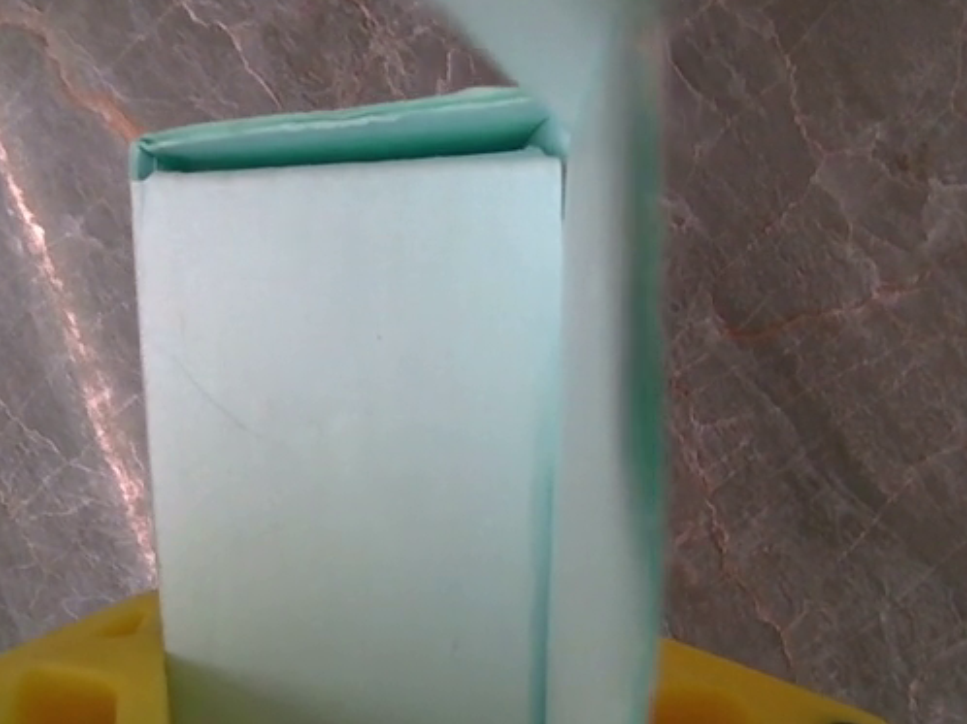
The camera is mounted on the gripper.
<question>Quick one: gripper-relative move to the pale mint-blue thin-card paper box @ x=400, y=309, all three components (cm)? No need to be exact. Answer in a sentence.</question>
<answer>Reaching the pale mint-blue thin-card paper box @ x=400, y=309 means the fingers travel 0 cm to the right, 5 cm up and 1 cm back.</answer>
